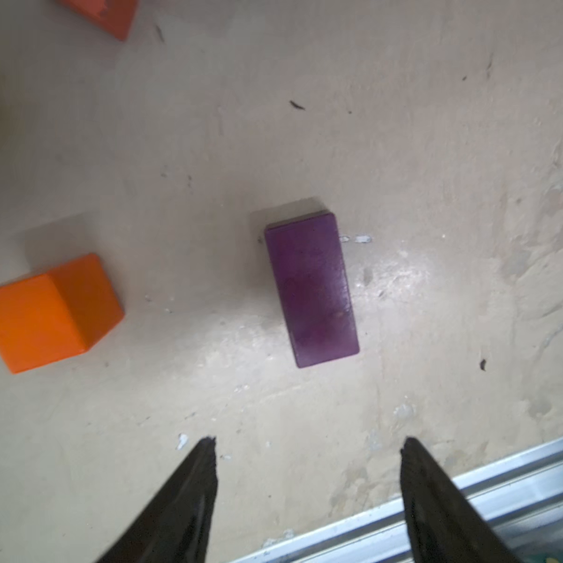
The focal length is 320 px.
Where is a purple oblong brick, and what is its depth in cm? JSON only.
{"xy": [311, 287], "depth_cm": 12.7}
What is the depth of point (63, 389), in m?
0.146
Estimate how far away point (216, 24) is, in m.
0.115
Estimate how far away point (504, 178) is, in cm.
13.6
